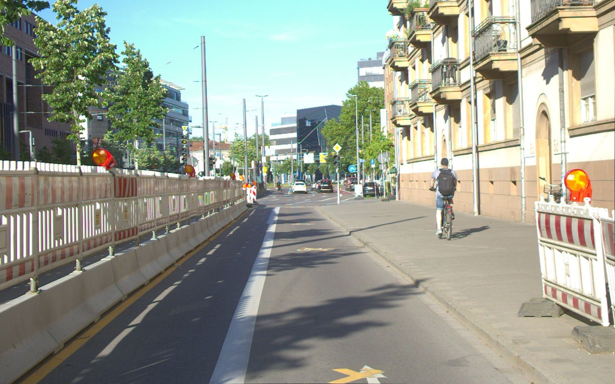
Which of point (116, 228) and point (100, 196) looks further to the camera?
point (116, 228)

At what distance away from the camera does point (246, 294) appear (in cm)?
1362

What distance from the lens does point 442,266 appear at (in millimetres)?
16943

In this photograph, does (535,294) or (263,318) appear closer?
(263,318)

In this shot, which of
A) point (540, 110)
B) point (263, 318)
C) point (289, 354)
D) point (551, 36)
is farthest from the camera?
point (540, 110)

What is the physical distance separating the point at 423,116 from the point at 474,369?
4979 cm

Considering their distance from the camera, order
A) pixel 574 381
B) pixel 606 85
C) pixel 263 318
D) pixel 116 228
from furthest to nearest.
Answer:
1. pixel 606 85
2. pixel 116 228
3. pixel 263 318
4. pixel 574 381

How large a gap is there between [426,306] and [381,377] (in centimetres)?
430

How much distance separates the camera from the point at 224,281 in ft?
50.9

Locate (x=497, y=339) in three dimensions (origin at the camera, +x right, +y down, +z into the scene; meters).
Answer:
(1.69, 1.33, 9.66)

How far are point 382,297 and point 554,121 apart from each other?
1614 centimetres

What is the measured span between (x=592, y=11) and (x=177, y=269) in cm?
1039

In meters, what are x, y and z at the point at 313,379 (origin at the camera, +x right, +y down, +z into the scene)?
(0.06, 1.41, 8.11)

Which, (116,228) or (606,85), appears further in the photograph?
(606,85)

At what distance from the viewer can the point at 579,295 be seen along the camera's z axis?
10028 millimetres

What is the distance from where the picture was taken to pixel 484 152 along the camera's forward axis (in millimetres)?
36995

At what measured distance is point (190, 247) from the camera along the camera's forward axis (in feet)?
69.0

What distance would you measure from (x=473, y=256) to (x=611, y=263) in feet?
31.2

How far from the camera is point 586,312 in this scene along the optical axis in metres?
9.84

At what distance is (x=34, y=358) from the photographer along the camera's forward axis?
8.42 metres

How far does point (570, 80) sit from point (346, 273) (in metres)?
11.1

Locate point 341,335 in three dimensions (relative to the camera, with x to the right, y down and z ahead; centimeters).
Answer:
(33, 135, 1015)

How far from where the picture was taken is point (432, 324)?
431 inches
